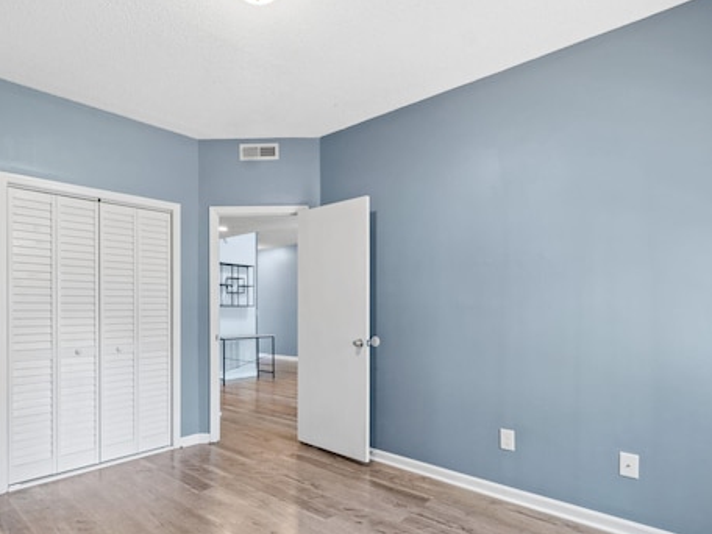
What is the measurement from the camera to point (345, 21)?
245 cm

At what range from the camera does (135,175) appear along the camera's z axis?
11.4 feet

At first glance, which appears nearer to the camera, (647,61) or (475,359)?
(647,61)

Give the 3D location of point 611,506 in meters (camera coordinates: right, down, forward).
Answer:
(1.33, 1.27, 2.59)

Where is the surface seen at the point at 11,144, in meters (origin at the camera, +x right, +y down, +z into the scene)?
(-2.20, -0.78, 2.79)

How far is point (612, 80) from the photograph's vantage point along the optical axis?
274 cm

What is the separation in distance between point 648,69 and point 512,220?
3.18 feet

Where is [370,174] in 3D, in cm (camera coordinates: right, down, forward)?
(10, -72, 377)

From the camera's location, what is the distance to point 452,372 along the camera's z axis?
324 cm

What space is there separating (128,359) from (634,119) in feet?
11.6

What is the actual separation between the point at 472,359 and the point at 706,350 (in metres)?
1.17

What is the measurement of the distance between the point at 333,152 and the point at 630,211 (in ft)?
7.28

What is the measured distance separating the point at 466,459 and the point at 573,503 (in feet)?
2.11

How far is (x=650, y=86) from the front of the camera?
2.63m

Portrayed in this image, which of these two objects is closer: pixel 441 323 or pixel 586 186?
pixel 586 186

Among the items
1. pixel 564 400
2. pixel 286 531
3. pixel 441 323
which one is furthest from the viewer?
pixel 441 323

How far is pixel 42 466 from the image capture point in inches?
112

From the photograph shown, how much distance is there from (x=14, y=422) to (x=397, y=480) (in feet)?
8.35

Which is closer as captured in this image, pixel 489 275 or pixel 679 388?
pixel 679 388

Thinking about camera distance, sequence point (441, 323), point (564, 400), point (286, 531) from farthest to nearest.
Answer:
point (441, 323)
point (564, 400)
point (286, 531)

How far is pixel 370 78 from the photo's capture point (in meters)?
3.10

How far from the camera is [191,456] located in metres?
3.46

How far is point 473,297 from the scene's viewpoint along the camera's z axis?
3.18 metres
